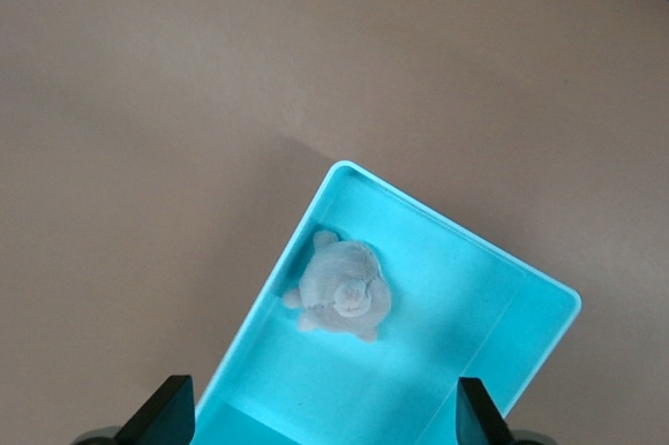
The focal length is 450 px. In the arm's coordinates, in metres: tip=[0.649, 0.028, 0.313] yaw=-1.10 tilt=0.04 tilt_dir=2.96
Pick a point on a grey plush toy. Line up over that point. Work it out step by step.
Grey plush toy: pixel (343, 295)
Going straight down, the gripper lands at: (349, 268)
Offset right in the picture ≈ -0.005 m
Offset up in the picture ≈ -0.020 m
Picture right, in the arm's axes = (cos(yaw), sin(yaw)) = (cos(-1.10), sin(-1.10)) = (0.454, -0.891)
Picture up, in the arm's axes = (-sin(yaw), cos(yaw)) = (0.891, 0.454)
Move = offset right · picture right + offset up · picture up = -0.005 · (0.454, -0.891) + (-0.020) · (0.891, 0.454) = (-0.020, -0.005) m
New position = tip + move = (0.649, 0.028) + (-0.020, -0.005) = (0.629, 0.023) m
Length of the move = √((-0.020)² + (-0.005)²) = 0.021 m
Lined up already (within 0.02 m)? 0.021 ≥ 0.02, so no
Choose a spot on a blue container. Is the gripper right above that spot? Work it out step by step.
Blue container: pixel (317, 419)
Going straight down, the gripper lands at: (349, 268)
Offset right in the picture ≈ -0.042 m
Offset up in the picture ≈ -0.190 m
Picture right, in the arm's axes = (cos(yaw), sin(yaw)) = (cos(-1.10), sin(-1.10)) = (0.454, -0.891)
Picture up, in the arm's axes = (-sin(yaw), cos(yaw)) = (0.891, 0.454)
Move = offset right · picture right + offset up · picture up = -0.042 · (0.454, -0.891) + (-0.190) · (0.891, 0.454) = (-0.188, -0.049) m
New position = tip + move = (0.649, 0.028) + (-0.188, -0.049) = (0.461, -0.021) m
Length of the move = √((-0.188)² + (-0.049)²) = 0.194 m
Lined up (within 0.02 m)? 0.194 ≥ 0.02, so no
